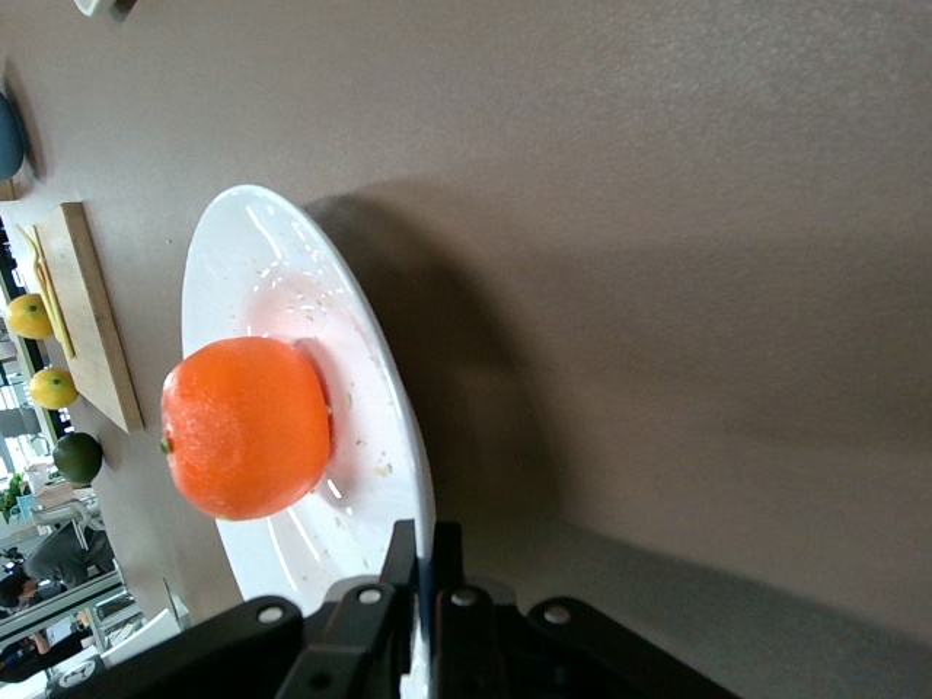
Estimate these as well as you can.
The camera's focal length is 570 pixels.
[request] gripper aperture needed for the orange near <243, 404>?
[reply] Approx. 0.058m.
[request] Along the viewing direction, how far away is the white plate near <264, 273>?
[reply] Approx. 0.219m.
